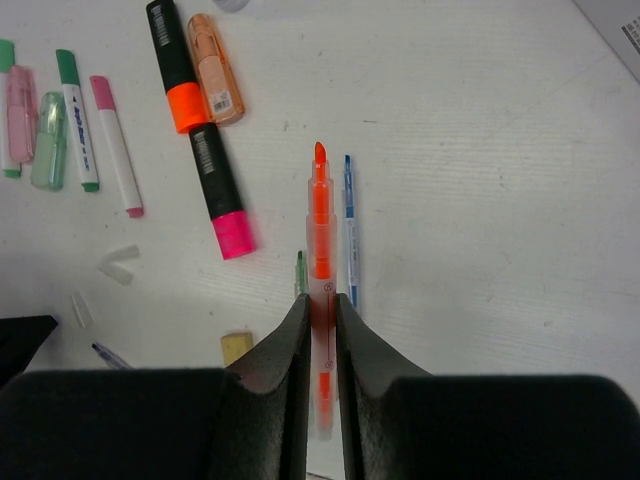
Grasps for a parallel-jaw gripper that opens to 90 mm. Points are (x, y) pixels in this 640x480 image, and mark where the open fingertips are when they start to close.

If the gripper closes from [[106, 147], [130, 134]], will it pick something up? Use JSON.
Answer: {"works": true}

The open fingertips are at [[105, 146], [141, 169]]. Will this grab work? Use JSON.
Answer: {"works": false, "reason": "slips"}

